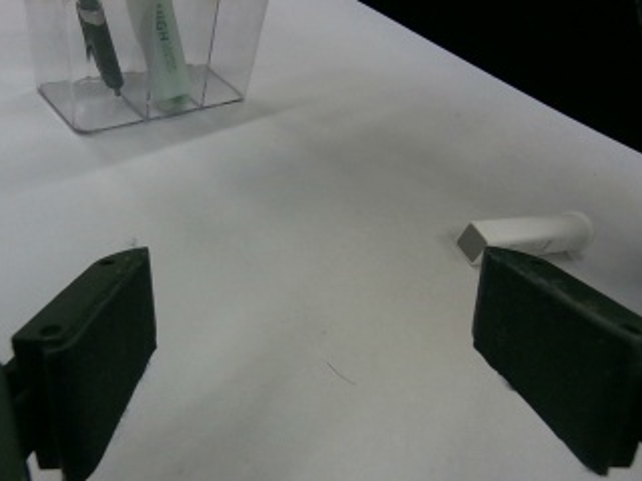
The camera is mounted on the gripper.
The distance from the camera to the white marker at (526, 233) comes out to 26.5 cm.
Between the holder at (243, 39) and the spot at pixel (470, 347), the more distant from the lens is the holder at (243, 39).
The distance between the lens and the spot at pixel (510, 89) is 52.5 cm.
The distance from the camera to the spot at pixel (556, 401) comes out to 8.0 cm.
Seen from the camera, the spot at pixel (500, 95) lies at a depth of 49.8 cm.
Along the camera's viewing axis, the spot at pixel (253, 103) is 31.8 cm out.
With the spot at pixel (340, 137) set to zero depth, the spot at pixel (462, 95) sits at 14.1 cm.
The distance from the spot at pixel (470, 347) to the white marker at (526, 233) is 8.9 cm.
